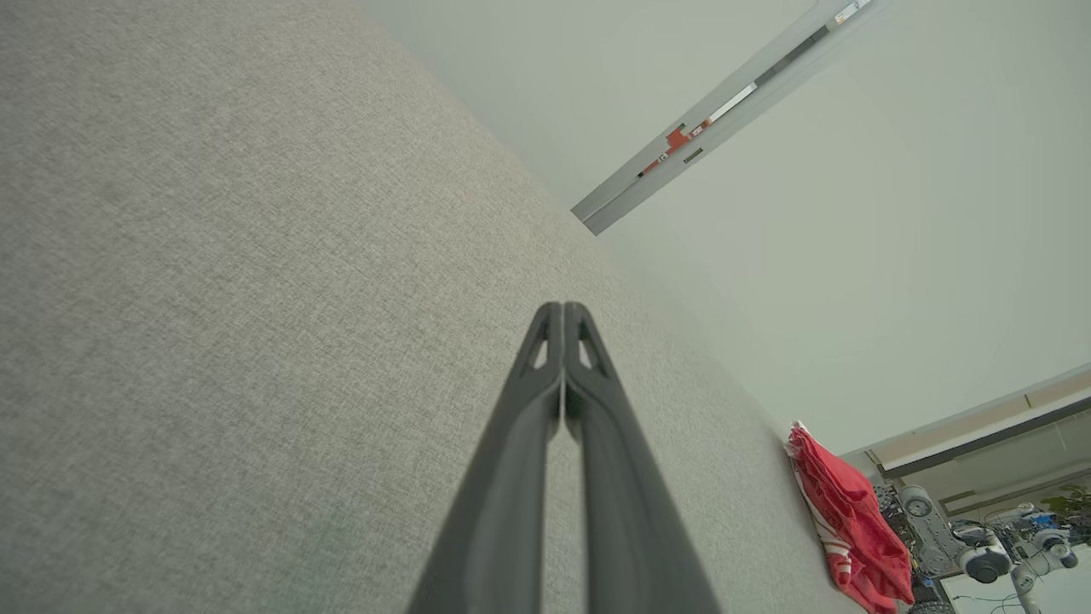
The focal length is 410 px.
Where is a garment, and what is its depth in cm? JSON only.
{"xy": [865, 548], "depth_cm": 45.8}
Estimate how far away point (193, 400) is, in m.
0.14
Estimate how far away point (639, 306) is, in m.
0.46
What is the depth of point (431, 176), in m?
0.30
